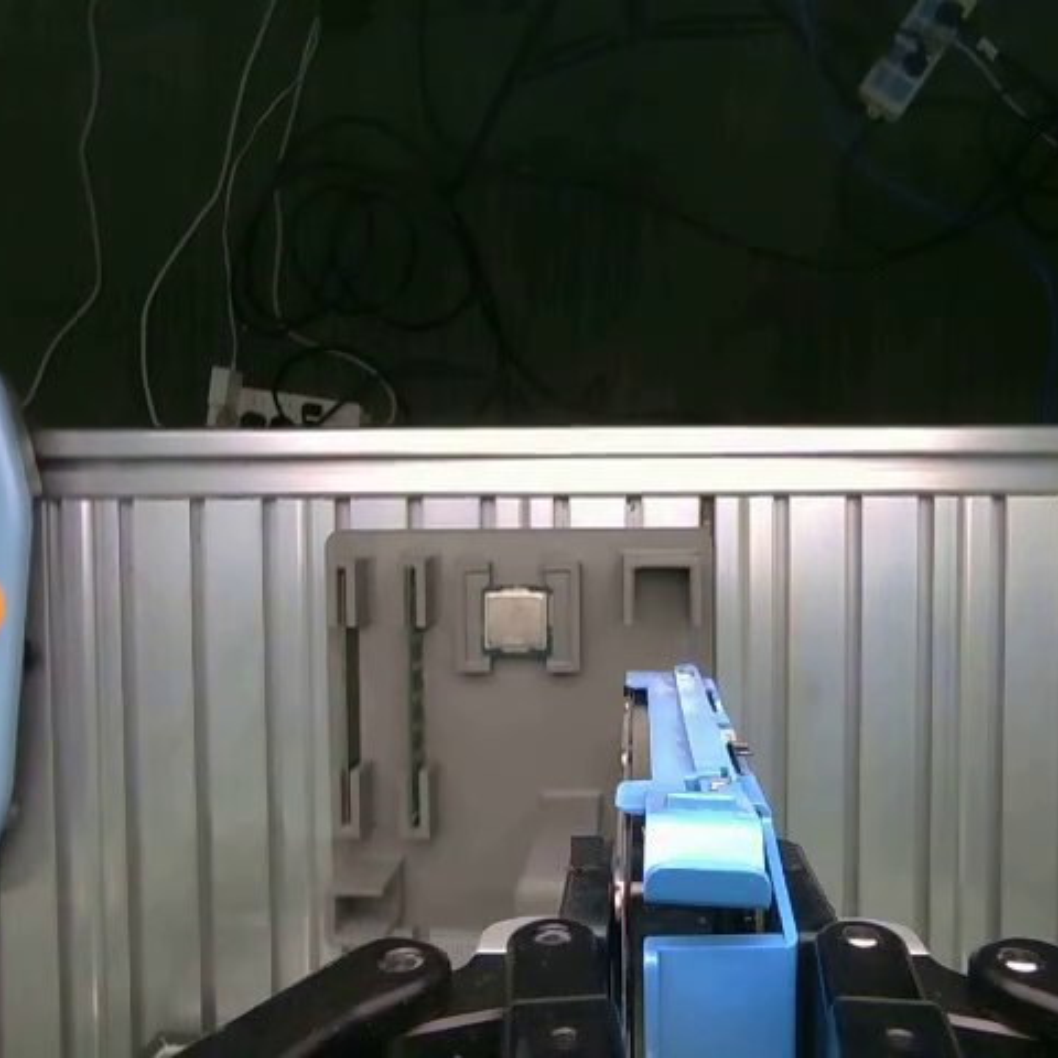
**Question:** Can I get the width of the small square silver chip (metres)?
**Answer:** 0.033 metres

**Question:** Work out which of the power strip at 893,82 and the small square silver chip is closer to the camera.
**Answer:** The small square silver chip

